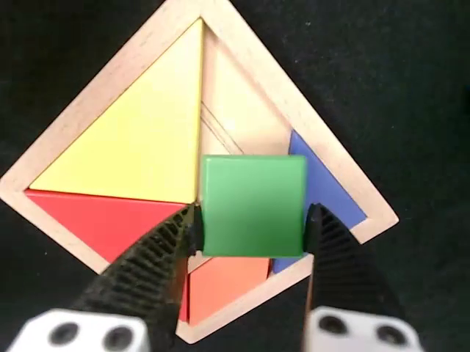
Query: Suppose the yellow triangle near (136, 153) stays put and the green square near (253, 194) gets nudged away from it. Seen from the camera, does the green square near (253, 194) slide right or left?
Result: right
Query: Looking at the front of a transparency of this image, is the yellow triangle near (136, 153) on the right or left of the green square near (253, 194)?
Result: left
